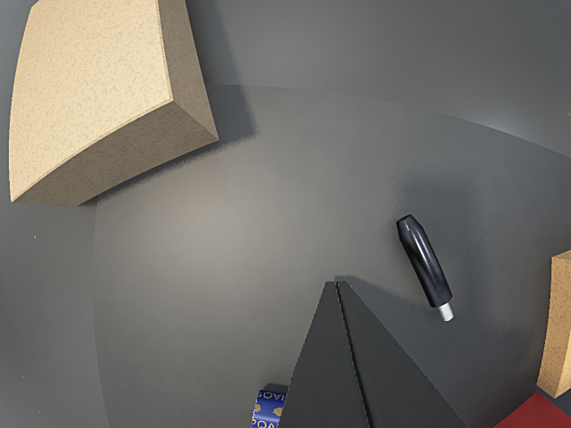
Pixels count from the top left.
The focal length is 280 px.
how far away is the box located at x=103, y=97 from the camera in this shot 7.7 centimetres.
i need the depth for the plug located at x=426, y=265 10.2 centimetres.
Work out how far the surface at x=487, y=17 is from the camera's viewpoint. 11.0 centimetres.
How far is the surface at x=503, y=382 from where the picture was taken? 10.5 centimetres.
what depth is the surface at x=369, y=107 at 11.6 centimetres.
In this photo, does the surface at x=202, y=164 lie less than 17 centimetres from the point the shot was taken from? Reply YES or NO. YES.
